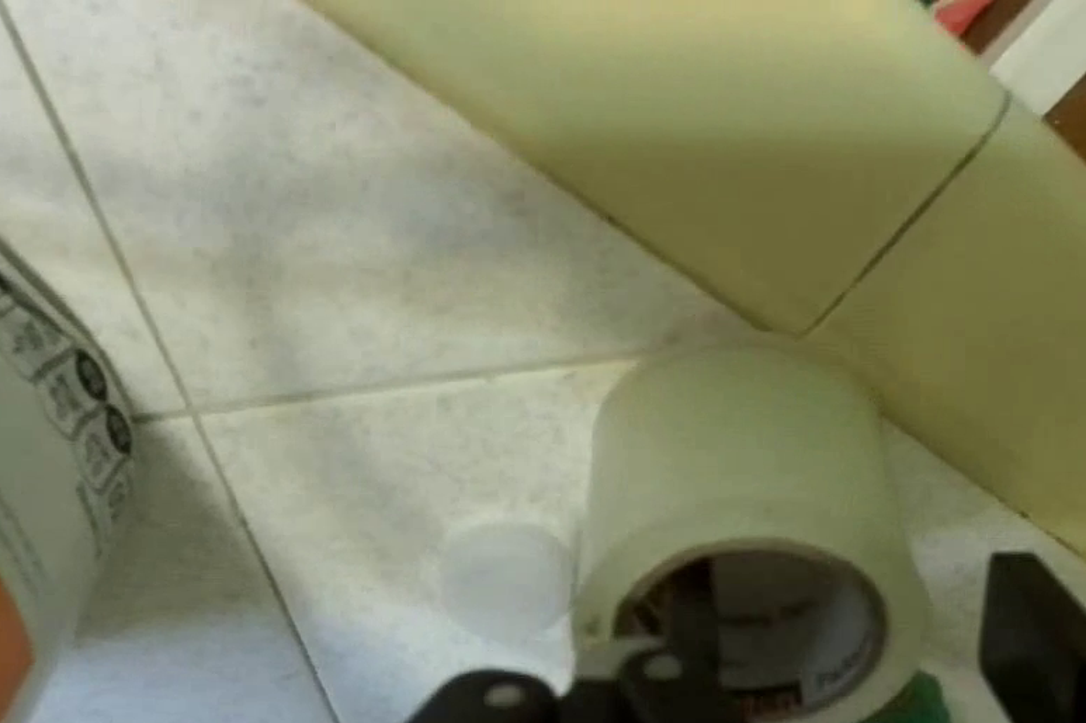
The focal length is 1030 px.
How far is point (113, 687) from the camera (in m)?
0.233
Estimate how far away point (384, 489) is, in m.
0.203
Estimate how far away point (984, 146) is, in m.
0.164
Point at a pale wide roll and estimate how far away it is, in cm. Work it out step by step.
Pixel: (741, 486)
Endpoints: (586, 516), (910, 557)
Span in pixels = sqrt((910 - 586)^2 + (557 - 516)^2) = 327 px
Real span ≈ 5.0 cm
Distance from the camera = focal length * real span / span in pixels = 1030 * 5.0 / 327 = 15.7 cm
